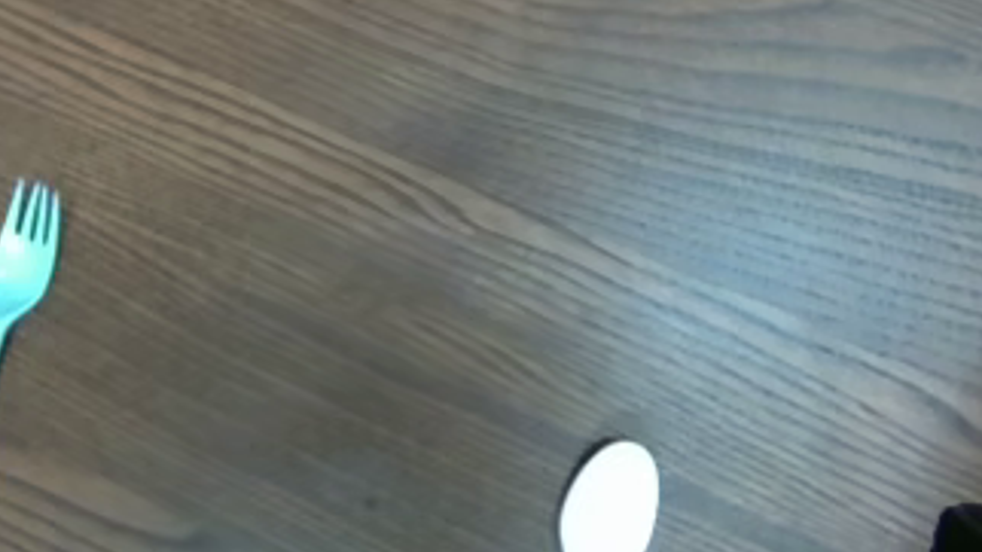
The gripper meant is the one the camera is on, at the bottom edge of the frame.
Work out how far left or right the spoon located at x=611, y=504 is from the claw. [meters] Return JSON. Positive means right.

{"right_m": 0.06}

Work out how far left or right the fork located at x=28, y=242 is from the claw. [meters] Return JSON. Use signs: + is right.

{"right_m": -0.17}

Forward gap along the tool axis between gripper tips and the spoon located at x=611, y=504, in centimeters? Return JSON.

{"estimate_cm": 20}

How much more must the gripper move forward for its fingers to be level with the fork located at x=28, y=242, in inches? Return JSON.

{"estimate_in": 11}

